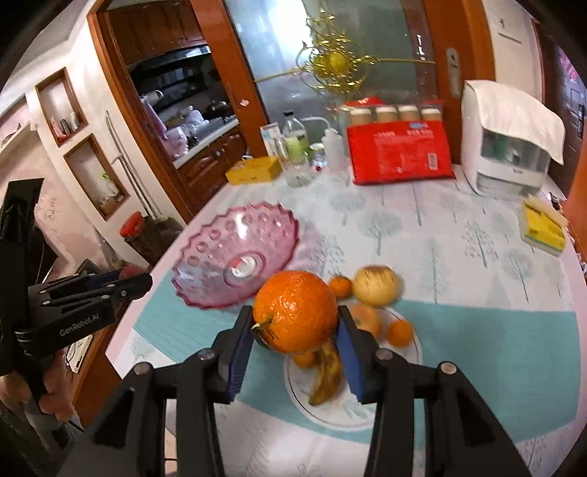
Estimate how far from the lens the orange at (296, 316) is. 8.9 cm
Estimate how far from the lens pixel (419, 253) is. 37.9 cm
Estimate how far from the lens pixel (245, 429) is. 24.9 cm
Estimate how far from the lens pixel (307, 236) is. 48.5 cm
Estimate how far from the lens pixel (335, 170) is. 65.1 cm
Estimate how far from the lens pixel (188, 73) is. 155.7 cm
